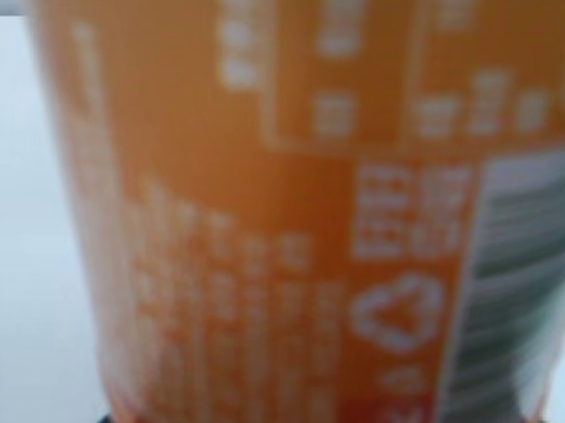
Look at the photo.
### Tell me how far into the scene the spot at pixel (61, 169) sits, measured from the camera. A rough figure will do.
35 cm

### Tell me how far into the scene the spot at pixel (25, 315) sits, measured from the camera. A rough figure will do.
26 cm

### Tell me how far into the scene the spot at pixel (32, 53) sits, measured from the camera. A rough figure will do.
51 cm

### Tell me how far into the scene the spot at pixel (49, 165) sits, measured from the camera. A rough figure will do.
37 cm

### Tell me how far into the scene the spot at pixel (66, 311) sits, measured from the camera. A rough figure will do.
26 cm

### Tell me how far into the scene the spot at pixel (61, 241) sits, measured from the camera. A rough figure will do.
31 cm

